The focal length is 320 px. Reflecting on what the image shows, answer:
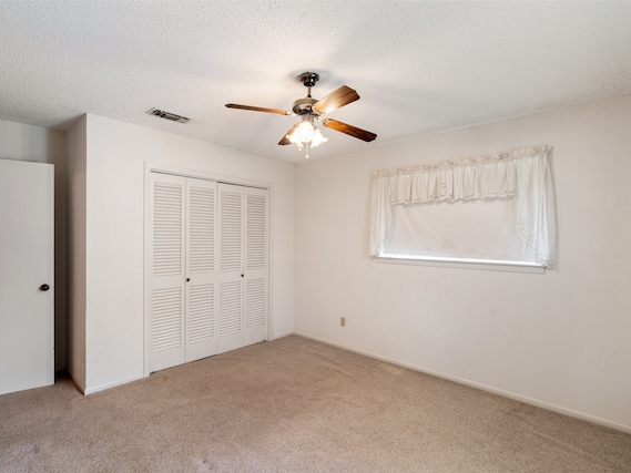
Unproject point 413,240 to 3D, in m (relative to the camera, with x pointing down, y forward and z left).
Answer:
(0.05, 3.39, -1.03)

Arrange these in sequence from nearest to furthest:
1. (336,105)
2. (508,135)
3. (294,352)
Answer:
(336,105) < (508,135) < (294,352)

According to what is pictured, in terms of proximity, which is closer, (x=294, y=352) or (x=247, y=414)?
(x=247, y=414)

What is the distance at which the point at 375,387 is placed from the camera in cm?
292

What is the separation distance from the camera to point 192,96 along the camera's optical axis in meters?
2.38

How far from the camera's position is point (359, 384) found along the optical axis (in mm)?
2956

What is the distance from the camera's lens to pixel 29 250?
2.78 meters

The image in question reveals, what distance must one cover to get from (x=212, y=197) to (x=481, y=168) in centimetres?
278

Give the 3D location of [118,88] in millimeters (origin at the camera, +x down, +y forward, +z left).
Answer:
(-1046, 2241, 1391)

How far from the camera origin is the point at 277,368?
3300 mm

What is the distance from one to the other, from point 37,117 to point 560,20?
12.5ft

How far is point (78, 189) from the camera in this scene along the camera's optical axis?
2864mm

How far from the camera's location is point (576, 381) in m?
2.47

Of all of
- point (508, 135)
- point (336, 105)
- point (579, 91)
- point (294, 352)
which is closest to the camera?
point (336, 105)

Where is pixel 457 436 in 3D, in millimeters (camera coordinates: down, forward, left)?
(1374, 2207, -971)

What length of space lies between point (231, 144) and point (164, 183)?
2.82 ft

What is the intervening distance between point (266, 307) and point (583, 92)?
12.3 feet

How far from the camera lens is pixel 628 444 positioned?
2.15 metres

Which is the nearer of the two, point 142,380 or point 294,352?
point 142,380

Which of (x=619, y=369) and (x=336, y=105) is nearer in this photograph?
(x=336, y=105)

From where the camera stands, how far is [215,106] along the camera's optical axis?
8.43 feet

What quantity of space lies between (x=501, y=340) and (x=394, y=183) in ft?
5.93

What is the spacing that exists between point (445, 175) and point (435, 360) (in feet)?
6.01
